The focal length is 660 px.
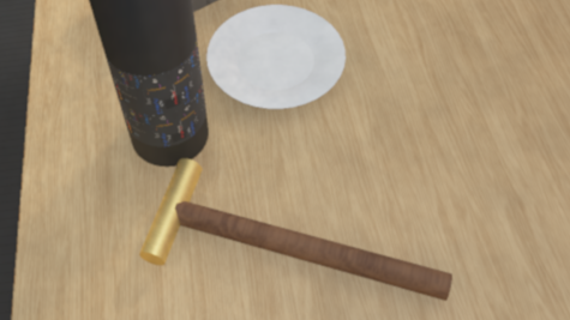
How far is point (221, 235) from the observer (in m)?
0.65

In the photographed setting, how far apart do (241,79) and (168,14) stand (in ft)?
0.80

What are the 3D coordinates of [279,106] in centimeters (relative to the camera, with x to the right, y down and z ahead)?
(-0.7, -6.0, 73.7)

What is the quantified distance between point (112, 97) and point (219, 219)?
0.720 ft

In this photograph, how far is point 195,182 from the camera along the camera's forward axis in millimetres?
680

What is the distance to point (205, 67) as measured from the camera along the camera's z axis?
2.575ft

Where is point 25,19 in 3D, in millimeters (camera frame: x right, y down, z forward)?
(-677, -367, 1650)

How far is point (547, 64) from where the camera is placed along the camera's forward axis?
0.80 meters

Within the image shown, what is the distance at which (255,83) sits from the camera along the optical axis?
76.8 cm

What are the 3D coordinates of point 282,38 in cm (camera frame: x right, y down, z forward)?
(-0.3, -14.8, 80.6)

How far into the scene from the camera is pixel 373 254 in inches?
25.07

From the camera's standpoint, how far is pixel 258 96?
0.75m

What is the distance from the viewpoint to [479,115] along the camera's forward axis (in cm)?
75.4

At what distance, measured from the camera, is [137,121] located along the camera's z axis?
645mm
